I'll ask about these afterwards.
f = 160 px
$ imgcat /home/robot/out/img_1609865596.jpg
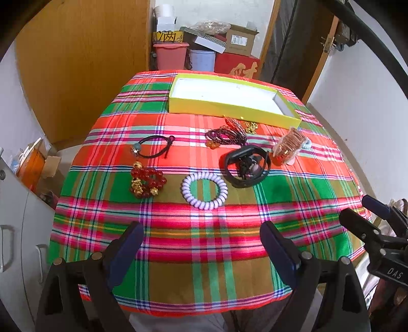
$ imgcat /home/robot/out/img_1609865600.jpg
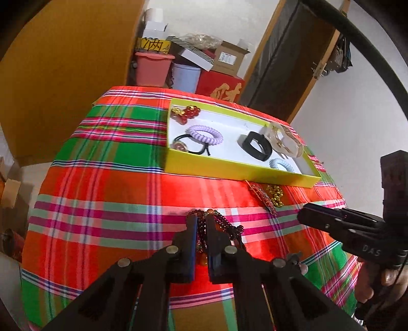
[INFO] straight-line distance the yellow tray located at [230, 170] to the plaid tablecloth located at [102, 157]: 6.1 in
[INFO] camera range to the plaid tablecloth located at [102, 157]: 6.3 in
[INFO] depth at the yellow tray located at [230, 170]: 7.3 in
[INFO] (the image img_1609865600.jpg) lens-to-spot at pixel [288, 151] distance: 10.9 in
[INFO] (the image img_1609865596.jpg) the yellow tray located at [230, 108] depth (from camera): 10.4 in
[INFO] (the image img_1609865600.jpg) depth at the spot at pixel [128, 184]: 5.9 in
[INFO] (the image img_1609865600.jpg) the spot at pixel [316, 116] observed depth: 56.5 in
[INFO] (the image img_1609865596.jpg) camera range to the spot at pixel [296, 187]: 8.3 in
